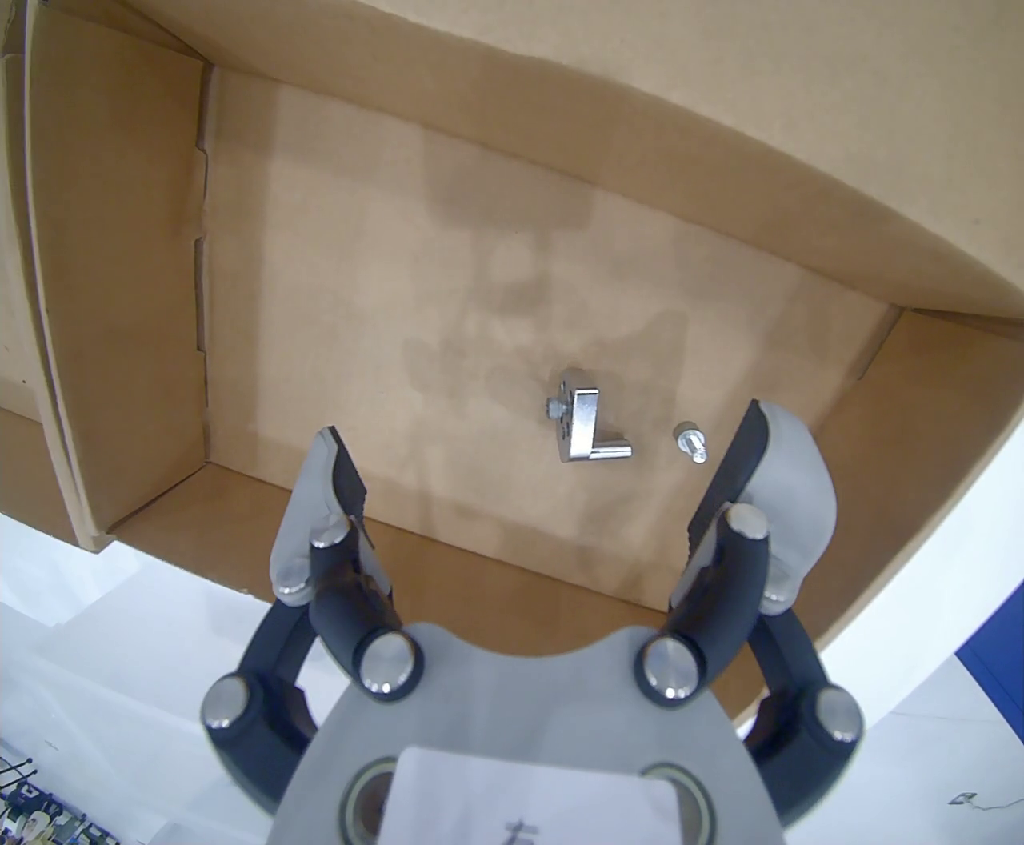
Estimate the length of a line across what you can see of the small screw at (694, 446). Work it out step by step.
True size ≈ 2.1 cm
Endpoints: (682, 422), (702, 462)
Size in pixels = √((702 − 682)² + (462 − 422)²) = 45 px
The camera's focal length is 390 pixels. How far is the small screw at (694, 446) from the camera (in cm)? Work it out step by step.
Depth = focal length × true size / size in pixels = 390 × 2.1 / 45 = 18.2 cm
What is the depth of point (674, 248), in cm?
15.6
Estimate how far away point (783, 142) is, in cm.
8.7
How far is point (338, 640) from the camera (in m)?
0.065
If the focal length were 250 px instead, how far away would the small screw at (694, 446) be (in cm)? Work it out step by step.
Depth = focal length × true size / size in pixels = 250 × 2.1 / 45 = 11.7 cm
